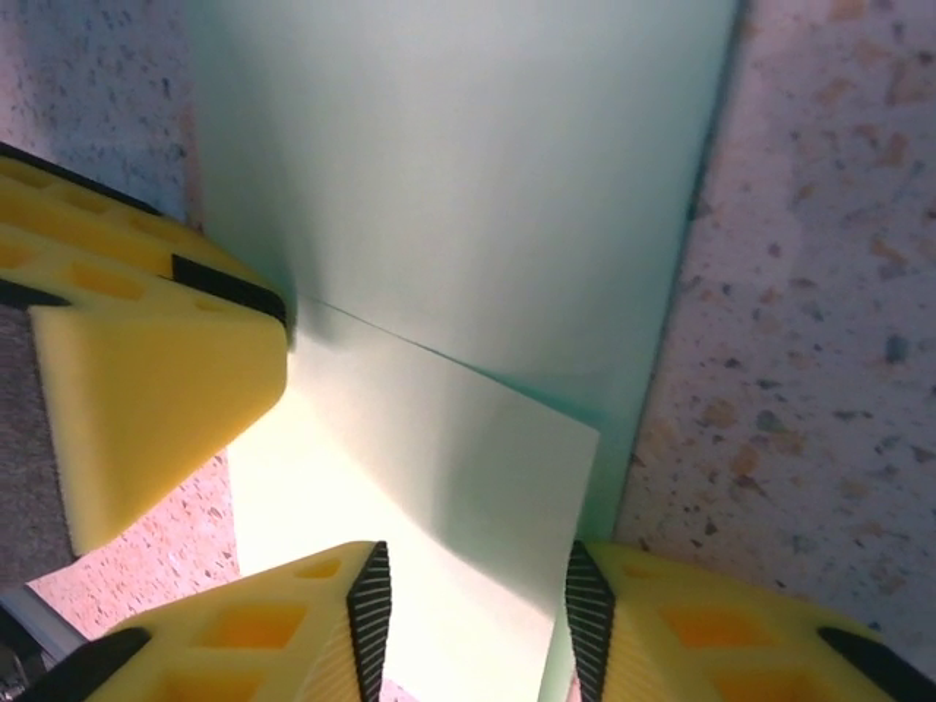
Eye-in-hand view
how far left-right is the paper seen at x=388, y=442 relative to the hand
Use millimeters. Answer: Around 17 mm to the left.
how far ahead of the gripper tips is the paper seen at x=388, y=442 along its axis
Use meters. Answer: About 0.024 m, forward only.
